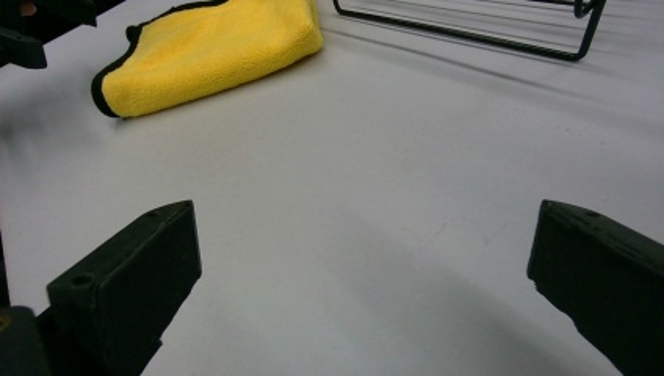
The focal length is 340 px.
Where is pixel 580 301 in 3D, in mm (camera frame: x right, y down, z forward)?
(57, 26, 76)

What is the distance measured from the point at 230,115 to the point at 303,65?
70 mm

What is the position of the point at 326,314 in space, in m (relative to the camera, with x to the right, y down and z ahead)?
(-0.002, 0.053, 0.142)

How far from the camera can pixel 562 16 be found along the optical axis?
0.219m

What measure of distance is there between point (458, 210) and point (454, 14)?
176 millimetres

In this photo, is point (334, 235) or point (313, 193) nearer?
point (334, 235)

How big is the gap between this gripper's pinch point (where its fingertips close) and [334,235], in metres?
0.055

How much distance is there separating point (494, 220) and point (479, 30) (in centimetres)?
15.4

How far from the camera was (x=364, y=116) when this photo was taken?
0.695 feet

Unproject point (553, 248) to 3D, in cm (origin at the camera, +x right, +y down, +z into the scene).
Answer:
(5.4, 1.4, 8.1)

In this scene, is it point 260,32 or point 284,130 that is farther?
point 260,32

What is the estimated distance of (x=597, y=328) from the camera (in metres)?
0.073

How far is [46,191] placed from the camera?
0.256 meters

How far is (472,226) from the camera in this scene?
14.9 cm

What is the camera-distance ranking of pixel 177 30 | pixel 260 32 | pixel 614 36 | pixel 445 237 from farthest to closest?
pixel 177 30 > pixel 260 32 > pixel 614 36 > pixel 445 237

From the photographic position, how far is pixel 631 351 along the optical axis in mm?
66

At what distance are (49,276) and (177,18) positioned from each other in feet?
0.854

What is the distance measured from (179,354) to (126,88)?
21.6 cm

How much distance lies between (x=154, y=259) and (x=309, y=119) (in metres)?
0.167

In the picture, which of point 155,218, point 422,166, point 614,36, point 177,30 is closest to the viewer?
point 155,218

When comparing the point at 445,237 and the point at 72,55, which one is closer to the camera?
the point at 445,237

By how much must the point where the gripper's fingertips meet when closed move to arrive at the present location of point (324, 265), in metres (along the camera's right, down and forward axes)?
(-0.012, 0.027, 0.044)

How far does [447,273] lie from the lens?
139mm

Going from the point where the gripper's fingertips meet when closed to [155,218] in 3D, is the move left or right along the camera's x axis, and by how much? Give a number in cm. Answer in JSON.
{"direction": "left", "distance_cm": 5.0}

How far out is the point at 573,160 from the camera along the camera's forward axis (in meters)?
0.155

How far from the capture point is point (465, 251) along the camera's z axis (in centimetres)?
14.3

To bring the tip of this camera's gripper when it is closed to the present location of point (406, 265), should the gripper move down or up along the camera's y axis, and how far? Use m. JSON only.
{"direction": "down", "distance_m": 0.025}
